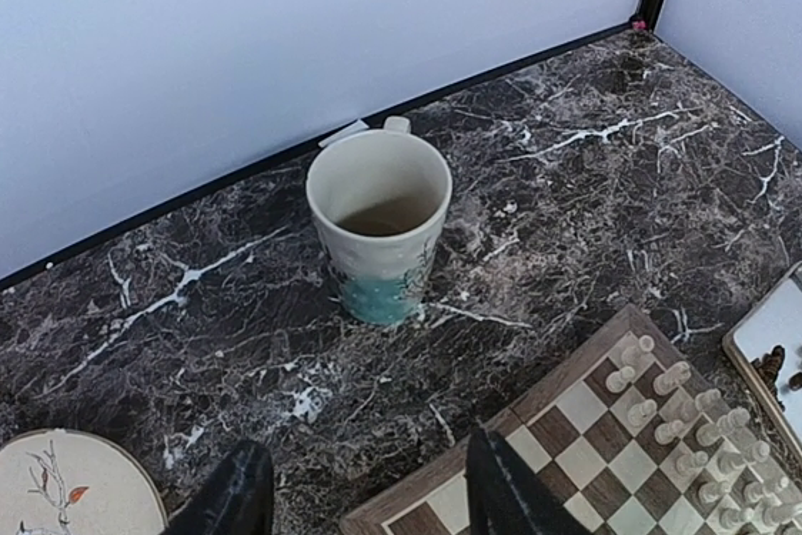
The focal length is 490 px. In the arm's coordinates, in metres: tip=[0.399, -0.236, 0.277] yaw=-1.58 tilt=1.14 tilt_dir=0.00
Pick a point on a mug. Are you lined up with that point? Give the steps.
Mug: at (378, 189)
Where the gripper would land if lowered straight down: (379, 524)
Offset right in the image ≈ 0.005 m
Offset up in the image ≈ 0.227 m
Image right, in the arm's axes = (cos(yaw), sin(yaw)) = (cos(-1.58), sin(-1.58)) = (-0.009, -1.000)
Image up, in the arm's axes = (-sin(yaw), cos(yaw)) = (1.000, -0.009)
Move = offset right × image right + offset up × image up = 0.005 × (-0.009, -1.000) + 0.227 × (1.000, -0.009) = (0.227, -0.007) m
Goal = tip + move = (0.399, -0.236) + (0.227, -0.007) = (0.626, -0.243) m
Length of the move = √(0.227² + (-0.007)²) = 0.227 m
Lined up (within 0.02 m)? 0.227 ≥ 0.02, so no
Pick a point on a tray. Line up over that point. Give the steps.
Tray: at (749, 340)
Where the gripper would land if lowered straight down: (379, 524)
Offset right in the image ≈ 0.350 m
Offset up in the image ≈ 0.106 m
Image right, in the arm's axes = (cos(yaw), sin(yaw)) = (cos(-1.58), sin(-1.58)) = (-0.009, -1.000)
Image up, in the arm's axes = (-sin(yaw), cos(yaw)) = (1.000, -0.009)
Move = offset right × image right + offset up × image up = 0.350 × (-0.009, -1.000) + 0.106 × (1.000, -0.009) = (0.103, -0.351) m
Goal = tip + move = (0.399, -0.236) + (0.103, -0.351) = (0.502, -0.587) m
Length of the move = √(0.103² + (-0.351)²) = 0.366 m
Lined up already (within 0.02 m)? 0.366 ≥ 0.02, so no
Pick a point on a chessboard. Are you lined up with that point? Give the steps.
Chessboard: at (620, 481)
Where the gripper would land if lowered straight down: (379, 524)
Offset right in the image ≈ 0.169 m
Offset up in the image ≈ 0.011 m
Image right, in the arm's axes = (cos(yaw), sin(yaw)) = (cos(-1.58), sin(-1.58)) = (-0.009, -1.000)
Image up, in the arm's axes = (-sin(yaw), cos(yaw)) = (1.000, -0.009)
Move = offset right × image right + offset up × image up = 0.169 × (-0.009, -1.000) + 0.011 × (1.000, -0.009) = (0.009, -0.169) m
Goal = tip + move = (0.399, -0.236) + (0.009, -0.169) = (0.408, -0.405) m
Length of the move = √(0.009² + (-0.169)²) = 0.169 m
Lined up (within 0.02 m)? 0.169 ≥ 0.02, so no
